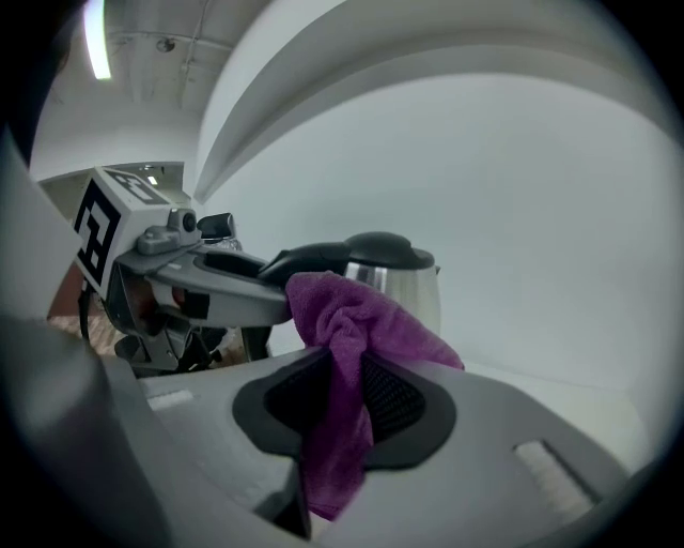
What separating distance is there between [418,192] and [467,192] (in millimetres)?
76

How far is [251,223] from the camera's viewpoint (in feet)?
2.158

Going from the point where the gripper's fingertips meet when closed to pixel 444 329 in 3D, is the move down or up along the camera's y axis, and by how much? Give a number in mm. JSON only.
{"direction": "down", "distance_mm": 64}

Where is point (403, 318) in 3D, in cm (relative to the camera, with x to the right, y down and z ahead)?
(3.8, 3.4, 10.2)

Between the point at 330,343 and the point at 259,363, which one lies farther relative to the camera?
the point at 330,343

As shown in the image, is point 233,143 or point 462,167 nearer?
point 462,167

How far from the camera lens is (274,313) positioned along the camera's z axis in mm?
102

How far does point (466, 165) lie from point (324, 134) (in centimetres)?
31.9

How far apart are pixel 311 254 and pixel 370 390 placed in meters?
0.098

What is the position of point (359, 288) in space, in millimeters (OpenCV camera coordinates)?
(8, 13, 106)

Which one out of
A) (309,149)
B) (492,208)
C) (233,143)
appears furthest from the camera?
(233,143)

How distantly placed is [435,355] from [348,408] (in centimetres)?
7.0

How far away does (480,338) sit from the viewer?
233 millimetres

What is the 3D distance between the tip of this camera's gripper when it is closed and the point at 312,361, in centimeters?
2.7

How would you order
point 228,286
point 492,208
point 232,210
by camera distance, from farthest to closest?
point 232,210 > point 492,208 > point 228,286

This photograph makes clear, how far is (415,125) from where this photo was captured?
0.669 feet

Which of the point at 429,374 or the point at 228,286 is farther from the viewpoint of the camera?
the point at 228,286

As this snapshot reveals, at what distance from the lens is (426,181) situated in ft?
0.732

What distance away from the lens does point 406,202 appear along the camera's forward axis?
25.4 cm

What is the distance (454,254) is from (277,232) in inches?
20.75

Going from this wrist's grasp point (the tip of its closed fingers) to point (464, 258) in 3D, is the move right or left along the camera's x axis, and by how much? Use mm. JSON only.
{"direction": "right", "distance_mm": 190}

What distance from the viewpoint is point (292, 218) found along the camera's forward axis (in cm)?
46.6

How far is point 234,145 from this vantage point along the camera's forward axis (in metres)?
0.591

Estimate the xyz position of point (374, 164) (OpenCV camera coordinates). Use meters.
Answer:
(0.052, -0.195, 0.270)

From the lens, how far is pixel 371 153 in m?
0.267

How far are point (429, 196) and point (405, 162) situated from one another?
0.072m

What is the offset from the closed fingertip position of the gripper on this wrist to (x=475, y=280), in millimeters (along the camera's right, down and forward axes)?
(211, -33, 111)
